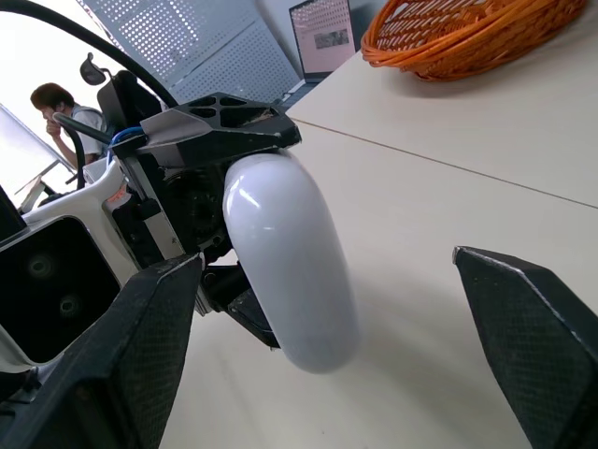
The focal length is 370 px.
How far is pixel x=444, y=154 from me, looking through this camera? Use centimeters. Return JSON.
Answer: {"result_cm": 36.3}
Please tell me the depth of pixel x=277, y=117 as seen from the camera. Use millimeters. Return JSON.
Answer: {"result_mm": 119}
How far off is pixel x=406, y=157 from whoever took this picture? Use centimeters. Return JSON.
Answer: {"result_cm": 39.5}
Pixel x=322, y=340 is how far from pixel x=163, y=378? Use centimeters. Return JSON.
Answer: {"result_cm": 3.5}
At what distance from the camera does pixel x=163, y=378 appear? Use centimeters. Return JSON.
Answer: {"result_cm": 7.2}
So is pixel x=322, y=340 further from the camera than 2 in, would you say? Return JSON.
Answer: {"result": true}
